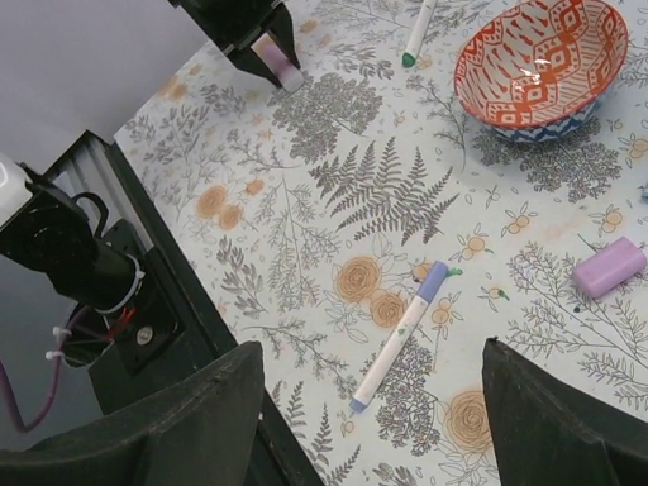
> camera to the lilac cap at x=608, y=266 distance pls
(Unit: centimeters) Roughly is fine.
Roughly 30 cm
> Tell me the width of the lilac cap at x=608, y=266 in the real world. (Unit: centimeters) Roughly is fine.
Roughly 2 cm
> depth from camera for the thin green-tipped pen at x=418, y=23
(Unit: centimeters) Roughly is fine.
Roughly 48 cm
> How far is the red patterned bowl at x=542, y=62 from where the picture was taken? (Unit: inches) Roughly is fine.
Roughly 15 in
